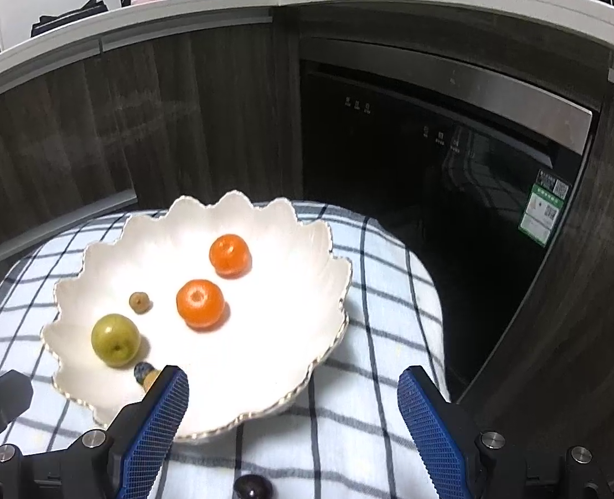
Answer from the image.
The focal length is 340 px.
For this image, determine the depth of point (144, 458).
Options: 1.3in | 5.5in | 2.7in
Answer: 2.7in
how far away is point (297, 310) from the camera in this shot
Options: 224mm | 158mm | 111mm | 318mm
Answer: 318mm
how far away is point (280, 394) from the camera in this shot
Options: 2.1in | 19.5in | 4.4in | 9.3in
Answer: 9.3in
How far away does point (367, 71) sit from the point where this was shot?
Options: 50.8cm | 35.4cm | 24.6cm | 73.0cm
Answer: 50.8cm
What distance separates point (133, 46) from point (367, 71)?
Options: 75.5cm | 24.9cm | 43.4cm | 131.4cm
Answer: 43.4cm
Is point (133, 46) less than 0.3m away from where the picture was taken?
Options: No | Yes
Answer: No
